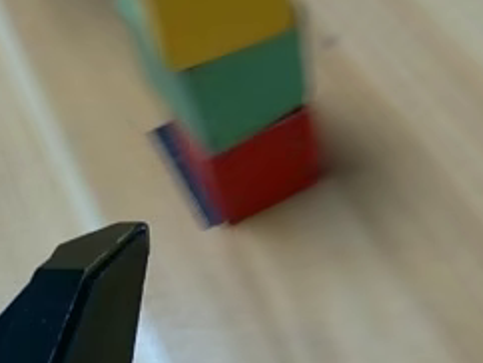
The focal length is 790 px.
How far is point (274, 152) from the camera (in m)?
0.258
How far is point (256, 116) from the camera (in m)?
0.242
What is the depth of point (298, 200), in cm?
28.1
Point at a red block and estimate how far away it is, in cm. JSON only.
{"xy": [258, 174], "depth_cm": 26.3}
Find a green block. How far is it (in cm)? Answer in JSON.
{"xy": [230, 96], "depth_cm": 23.0}
